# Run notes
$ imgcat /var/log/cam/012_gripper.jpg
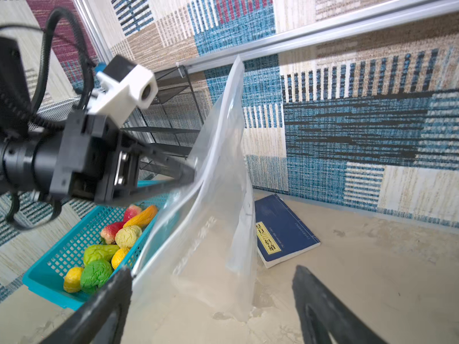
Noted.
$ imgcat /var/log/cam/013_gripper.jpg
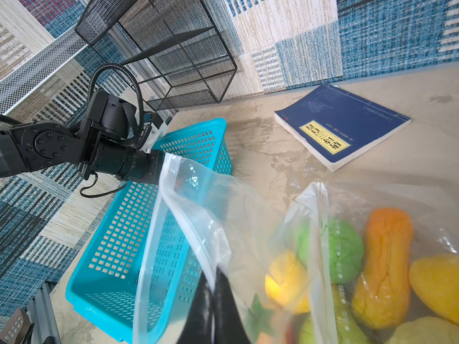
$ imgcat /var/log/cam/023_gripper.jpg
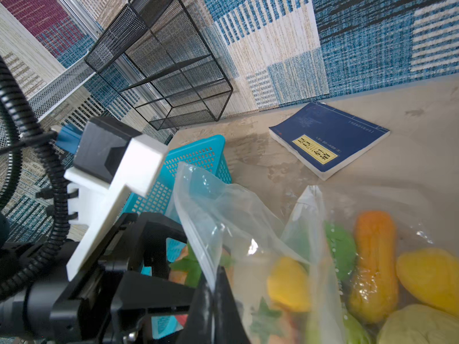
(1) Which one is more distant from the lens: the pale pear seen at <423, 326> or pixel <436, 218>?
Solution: pixel <436, 218>
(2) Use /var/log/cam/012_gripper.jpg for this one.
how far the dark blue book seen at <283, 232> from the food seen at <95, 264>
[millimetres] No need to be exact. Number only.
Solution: 453
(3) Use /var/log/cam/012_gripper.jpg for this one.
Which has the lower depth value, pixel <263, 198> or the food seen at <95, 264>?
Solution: food seen at <95, 264>
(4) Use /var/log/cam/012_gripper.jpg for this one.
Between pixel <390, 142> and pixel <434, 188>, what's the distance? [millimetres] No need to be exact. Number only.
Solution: 123
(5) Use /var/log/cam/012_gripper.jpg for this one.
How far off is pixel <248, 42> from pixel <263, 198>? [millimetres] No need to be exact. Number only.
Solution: 376
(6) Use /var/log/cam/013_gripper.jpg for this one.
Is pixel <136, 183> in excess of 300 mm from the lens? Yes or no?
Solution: yes
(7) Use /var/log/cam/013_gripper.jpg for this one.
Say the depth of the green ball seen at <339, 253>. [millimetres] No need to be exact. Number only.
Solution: 224
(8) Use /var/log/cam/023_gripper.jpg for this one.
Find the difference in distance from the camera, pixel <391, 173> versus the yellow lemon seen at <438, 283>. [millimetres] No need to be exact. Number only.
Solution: 130
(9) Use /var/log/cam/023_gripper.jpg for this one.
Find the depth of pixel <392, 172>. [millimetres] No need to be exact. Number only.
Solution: 316
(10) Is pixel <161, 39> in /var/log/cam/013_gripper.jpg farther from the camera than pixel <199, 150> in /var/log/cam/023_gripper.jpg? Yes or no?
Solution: yes
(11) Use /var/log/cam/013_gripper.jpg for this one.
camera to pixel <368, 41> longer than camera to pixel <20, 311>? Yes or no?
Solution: no
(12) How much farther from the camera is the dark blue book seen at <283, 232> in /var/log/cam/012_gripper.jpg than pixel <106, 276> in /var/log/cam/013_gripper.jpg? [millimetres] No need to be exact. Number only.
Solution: 99
